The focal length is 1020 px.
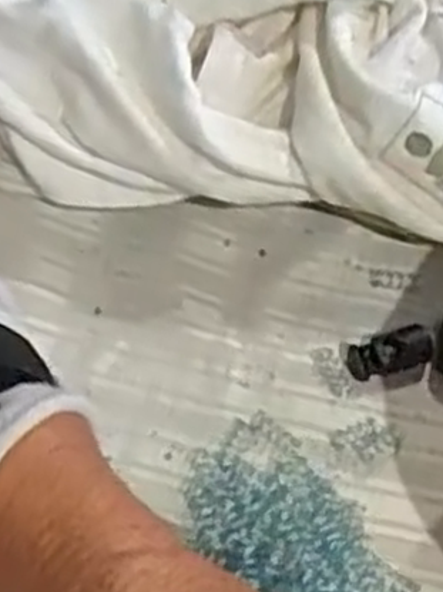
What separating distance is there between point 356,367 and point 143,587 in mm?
135

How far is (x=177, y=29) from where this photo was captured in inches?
12.94

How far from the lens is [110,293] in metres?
0.352

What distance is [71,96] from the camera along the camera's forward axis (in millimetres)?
331

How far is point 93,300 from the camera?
35.0 cm

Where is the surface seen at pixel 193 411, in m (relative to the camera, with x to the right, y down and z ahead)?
(-0.009, 0.038, 0.337)

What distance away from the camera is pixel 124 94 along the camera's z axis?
12.80 inches

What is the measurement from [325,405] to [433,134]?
9.4cm

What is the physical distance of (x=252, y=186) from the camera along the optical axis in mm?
337

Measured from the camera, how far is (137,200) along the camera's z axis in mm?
347

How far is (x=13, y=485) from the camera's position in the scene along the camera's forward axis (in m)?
0.251

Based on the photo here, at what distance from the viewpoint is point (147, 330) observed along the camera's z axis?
0.347 m

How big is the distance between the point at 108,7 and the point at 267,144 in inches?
2.70

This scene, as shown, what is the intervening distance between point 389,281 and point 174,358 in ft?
0.265

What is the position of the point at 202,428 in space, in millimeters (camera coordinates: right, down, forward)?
(-6, 44, 335)

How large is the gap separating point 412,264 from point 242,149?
77 mm

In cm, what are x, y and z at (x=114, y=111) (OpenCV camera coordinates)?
(-3.4, -5.9, 32.7)

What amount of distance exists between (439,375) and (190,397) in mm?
84
